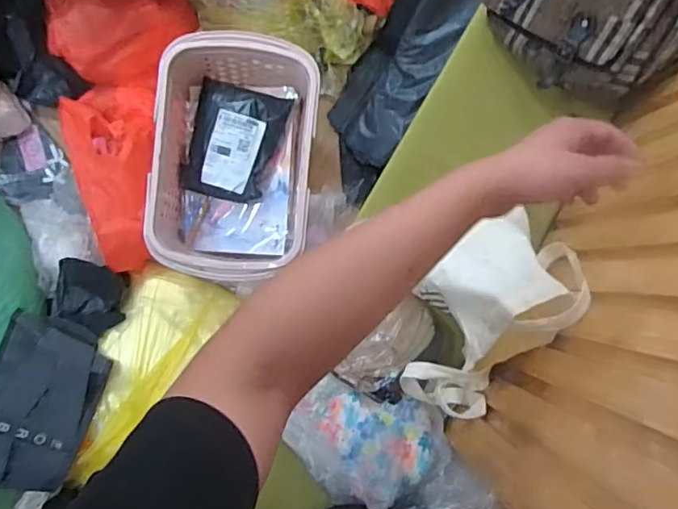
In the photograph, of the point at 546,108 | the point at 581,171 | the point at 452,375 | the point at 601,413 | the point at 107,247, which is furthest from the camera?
the point at 107,247

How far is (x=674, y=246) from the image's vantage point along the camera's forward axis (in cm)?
63.2

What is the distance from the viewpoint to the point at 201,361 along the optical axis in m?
0.372

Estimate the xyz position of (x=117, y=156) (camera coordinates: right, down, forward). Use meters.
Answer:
(-0.443, -0.196, 1.130)

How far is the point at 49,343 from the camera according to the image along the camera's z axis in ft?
3.712

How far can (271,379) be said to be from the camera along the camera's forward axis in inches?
14.84

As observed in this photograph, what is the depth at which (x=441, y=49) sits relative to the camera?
4.071 ft

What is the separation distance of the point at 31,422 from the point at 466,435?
849mm

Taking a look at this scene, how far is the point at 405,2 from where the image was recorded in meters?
1.206

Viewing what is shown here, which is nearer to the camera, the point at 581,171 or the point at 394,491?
the point at 581,171

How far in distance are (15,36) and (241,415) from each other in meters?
1.237

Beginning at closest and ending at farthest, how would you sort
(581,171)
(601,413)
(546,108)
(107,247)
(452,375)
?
(581,171) → (601,413) → (452,375) → (546,108) → (107,247)

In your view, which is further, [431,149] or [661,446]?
[431,149]

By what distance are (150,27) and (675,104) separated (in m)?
0.967

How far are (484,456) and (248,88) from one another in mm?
849

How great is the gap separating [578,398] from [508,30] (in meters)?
0.589

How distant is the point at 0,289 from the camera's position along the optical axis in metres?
1.174

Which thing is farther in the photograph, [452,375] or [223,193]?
[223,193]

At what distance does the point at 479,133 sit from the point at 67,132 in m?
0.803

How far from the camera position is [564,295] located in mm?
695

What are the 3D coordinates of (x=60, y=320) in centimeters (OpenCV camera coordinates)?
(-57.5, 13.7, 114.7)

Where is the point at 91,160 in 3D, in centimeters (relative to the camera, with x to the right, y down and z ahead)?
(-50.1, -19.0, 114.0)

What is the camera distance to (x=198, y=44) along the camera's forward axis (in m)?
1.119
